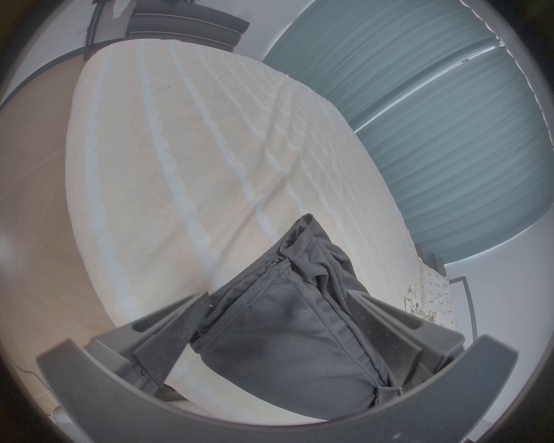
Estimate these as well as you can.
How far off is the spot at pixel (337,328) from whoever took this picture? About 17.7 centimetres.
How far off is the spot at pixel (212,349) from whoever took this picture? About 8.8 centimetres.
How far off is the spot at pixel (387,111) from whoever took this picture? About 97.1 centimetres.
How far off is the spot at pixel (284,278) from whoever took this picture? About 14.7 centimetres.
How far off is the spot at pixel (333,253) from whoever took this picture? About 21.6 centimetres.
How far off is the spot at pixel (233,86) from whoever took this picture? About 25.2 centimetres.
